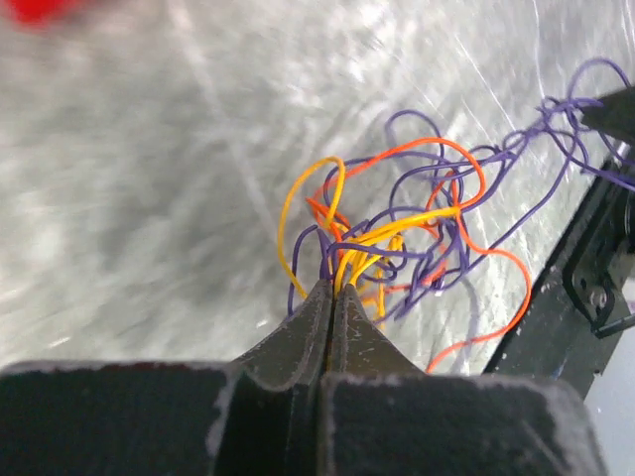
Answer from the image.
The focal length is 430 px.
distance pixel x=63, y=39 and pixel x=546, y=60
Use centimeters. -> 27.9cm
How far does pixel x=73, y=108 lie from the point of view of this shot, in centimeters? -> 15.6cm
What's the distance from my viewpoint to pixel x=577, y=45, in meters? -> 0.297m
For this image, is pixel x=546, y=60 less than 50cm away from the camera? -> Yep
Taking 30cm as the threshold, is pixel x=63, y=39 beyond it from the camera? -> Nope
